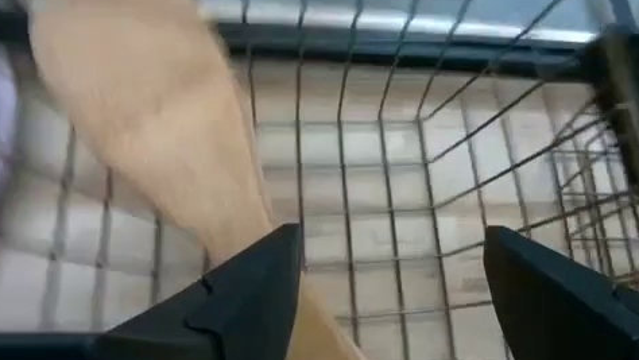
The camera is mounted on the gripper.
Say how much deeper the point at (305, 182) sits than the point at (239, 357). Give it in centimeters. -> 19.0
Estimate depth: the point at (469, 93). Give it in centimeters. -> 28.2
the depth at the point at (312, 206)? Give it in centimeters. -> 25.1
